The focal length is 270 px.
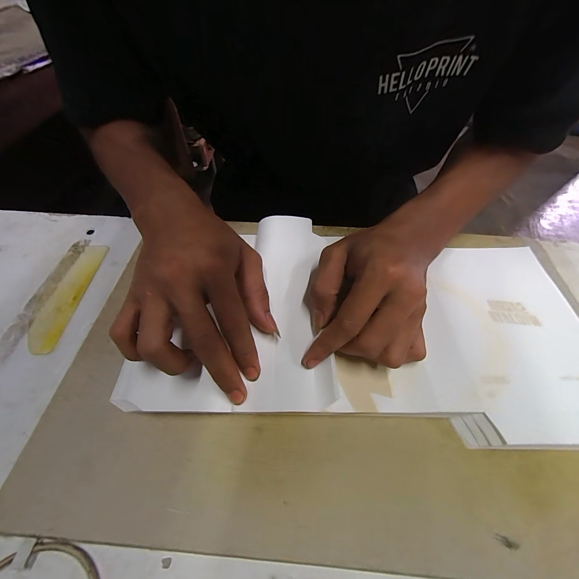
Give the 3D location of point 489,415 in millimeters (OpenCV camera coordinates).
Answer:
(137, 86, 184)

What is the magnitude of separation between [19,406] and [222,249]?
18.8 cm

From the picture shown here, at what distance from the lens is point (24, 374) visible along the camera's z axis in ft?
0.69

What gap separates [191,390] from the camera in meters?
0.19

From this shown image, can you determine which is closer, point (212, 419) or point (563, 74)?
point (212, 419)

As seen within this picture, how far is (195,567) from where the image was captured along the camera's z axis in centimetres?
15.0

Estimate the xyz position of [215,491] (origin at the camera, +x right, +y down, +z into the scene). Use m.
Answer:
(-0.046, 0.126, 0.169)

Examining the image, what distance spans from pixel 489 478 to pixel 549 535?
3.6 cm

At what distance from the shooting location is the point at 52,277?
26.7 cm

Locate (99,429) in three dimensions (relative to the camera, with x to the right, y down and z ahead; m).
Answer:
(-0.133, 0.098, 0.190)

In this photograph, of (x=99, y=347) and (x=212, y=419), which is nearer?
(x=212, y=419)

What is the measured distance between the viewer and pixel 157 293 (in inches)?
6.81

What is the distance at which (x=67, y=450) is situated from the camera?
18.1cm

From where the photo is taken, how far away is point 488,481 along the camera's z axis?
17.4cm

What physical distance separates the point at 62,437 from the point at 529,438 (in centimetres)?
31.2

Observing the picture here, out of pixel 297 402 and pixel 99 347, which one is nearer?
pixel 297 402

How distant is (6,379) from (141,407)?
12.1 cm

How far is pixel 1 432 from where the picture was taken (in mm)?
185

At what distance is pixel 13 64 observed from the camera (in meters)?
0.40

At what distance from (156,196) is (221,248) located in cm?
8.4

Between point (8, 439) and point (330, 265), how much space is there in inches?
9.98

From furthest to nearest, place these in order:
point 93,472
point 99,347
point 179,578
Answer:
point 99,347
point 93,472
point 179,578

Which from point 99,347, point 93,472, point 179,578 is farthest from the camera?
point 99,347
